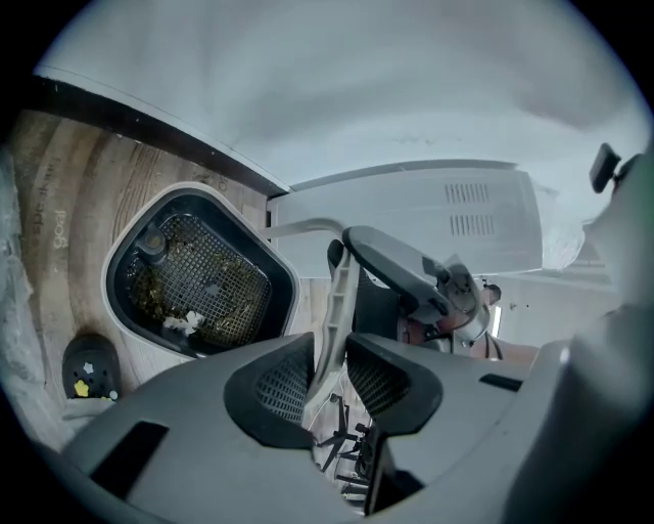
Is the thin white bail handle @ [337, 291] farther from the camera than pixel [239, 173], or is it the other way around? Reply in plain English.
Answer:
The more distant is pixel [239, 173].
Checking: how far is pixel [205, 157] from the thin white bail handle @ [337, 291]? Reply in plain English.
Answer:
Just about 40.0 cm.
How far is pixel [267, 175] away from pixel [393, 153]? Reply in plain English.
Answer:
Just about 32.9 cm.
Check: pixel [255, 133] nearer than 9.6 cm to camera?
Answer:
no
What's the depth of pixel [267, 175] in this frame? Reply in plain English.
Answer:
Looks like 37.2 cm.
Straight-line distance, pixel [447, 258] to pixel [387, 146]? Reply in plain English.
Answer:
I get 28.6 cm.
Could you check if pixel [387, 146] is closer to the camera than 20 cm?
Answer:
no
